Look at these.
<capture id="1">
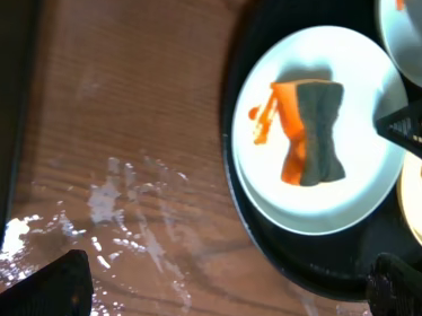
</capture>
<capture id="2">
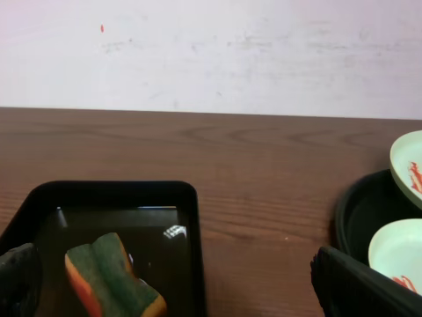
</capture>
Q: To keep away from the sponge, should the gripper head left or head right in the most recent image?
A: Right
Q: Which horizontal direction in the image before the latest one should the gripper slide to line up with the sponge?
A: Right
